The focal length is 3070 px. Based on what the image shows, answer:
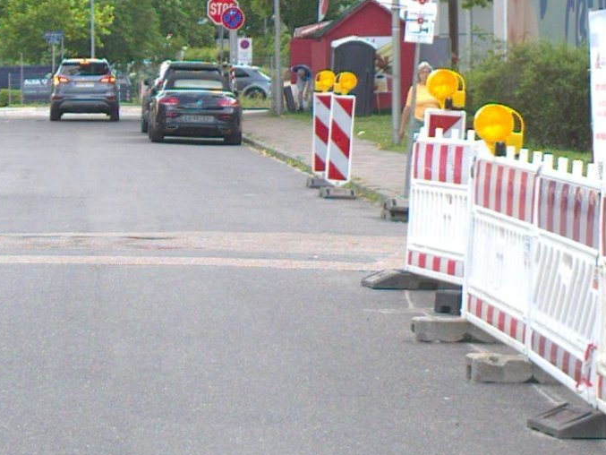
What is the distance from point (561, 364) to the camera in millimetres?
15179

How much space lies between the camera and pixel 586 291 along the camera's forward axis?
571 inches

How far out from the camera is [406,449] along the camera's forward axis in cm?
1273

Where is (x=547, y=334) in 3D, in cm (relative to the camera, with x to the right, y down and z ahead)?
(123, 53, 1555)

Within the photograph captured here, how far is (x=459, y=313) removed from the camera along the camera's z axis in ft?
64.5

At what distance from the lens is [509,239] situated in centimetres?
1698

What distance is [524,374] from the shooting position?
15.2 metres

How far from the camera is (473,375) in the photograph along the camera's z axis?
15.9 metres

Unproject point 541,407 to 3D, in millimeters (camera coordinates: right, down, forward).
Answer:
(1126, 843, 14626)

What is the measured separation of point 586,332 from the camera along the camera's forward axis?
47.2 ft

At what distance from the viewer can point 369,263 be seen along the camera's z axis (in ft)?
82.1

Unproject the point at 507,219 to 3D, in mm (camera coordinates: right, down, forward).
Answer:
(1143, -43, 17251)
